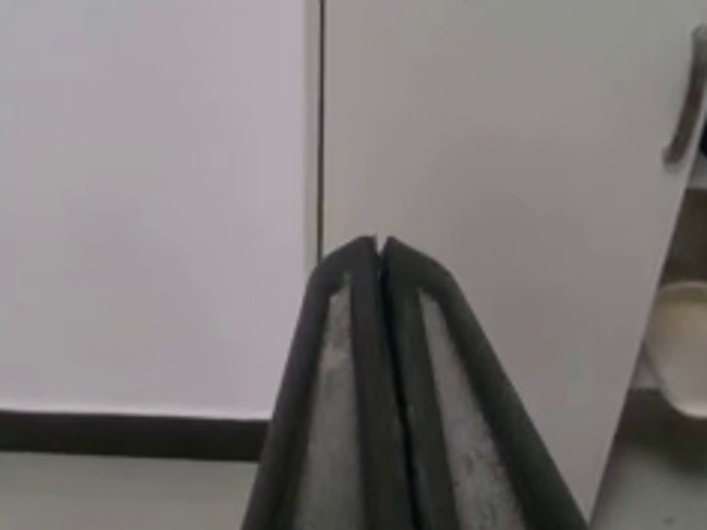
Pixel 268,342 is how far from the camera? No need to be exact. ~48 inches.
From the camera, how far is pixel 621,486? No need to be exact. ~45 inches.
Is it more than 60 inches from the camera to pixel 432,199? Nope.
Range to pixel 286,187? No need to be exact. ~43 inches.
